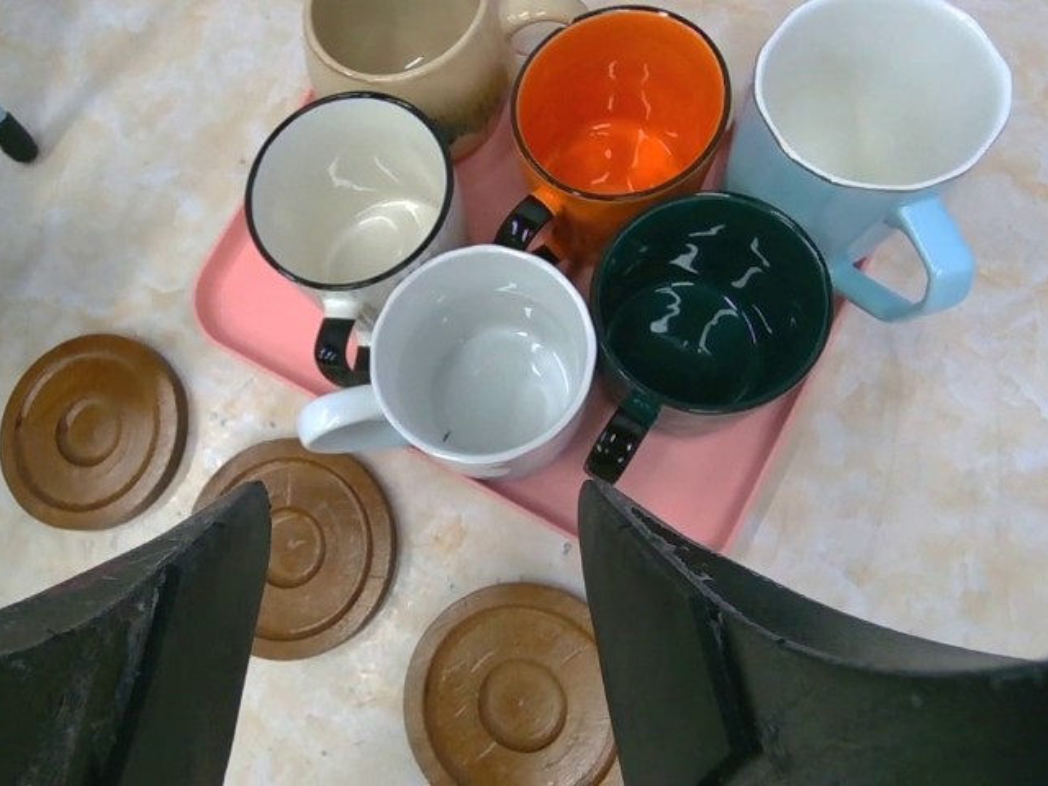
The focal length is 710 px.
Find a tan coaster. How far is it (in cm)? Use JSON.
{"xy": [333, 523], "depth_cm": 35.5}
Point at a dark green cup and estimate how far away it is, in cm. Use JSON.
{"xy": [709, 282], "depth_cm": 33.2}
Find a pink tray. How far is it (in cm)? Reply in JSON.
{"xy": [695, 478], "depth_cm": 33.5}
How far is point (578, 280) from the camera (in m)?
0.365
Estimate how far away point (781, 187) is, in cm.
25.7
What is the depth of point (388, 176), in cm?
34.5
